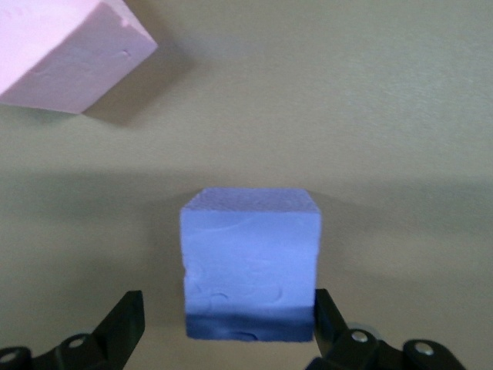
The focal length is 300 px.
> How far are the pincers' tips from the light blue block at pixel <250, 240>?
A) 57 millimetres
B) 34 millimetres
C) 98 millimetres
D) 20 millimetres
A
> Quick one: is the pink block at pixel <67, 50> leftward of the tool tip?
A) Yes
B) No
A
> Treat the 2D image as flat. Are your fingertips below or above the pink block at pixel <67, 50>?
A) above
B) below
B
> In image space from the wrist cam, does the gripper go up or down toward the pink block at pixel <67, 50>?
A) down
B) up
B
